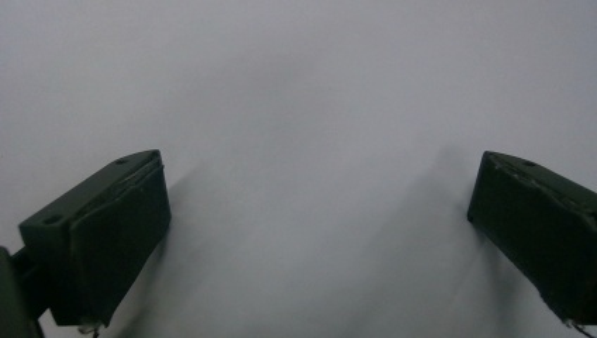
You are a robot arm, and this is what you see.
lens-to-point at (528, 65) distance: 145 mm
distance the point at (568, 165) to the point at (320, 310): 118 mm
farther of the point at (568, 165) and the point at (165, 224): the point at (568, 165)
